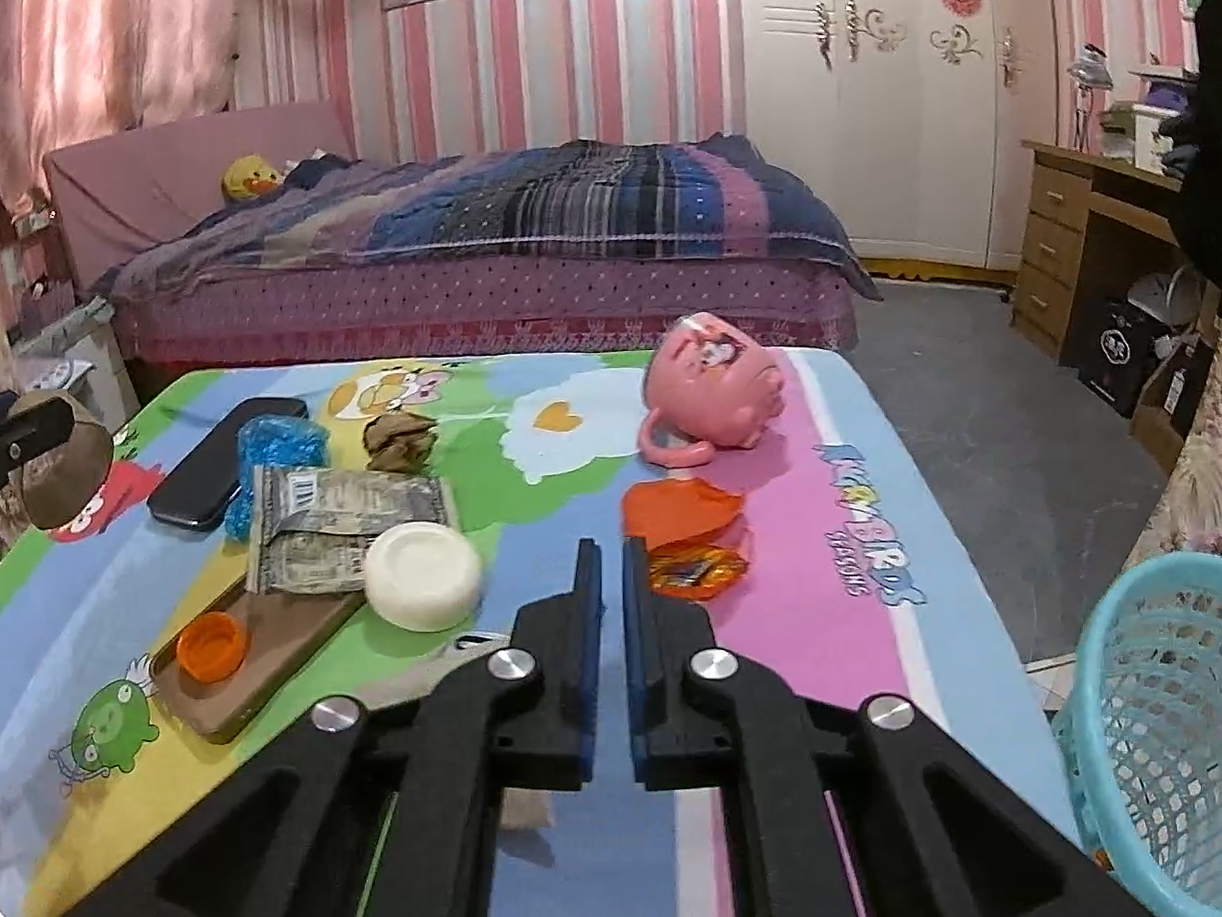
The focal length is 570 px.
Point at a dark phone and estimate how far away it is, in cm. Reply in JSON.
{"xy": [227, 477], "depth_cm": 34.5}
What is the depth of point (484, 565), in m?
0.292
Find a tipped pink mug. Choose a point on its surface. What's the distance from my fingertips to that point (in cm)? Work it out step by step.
Where the fingertips would meet: at (612, 561), depth ≈ 12.9 cm
Tipped pink mug: at (713, 389), depth ≈ 34.4 cm
Forward = object depth - fingertip depth = 34.4 - 12.9 = 21.5 cm
Right of the fingertips ≈ 6.3 cm
Down from the fingertips ≈ -4.5 cm
Total distance = √(forward² + right² + down²) = √(21.5² + 6.3² + (-4.5)²) = 22.9 cm
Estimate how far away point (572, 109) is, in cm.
273.8
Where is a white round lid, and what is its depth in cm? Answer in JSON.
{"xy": [422, 577], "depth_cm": 25.6}
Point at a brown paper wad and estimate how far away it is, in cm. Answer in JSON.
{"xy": [397, 439], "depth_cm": 34.1}
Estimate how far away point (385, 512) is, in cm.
30.1
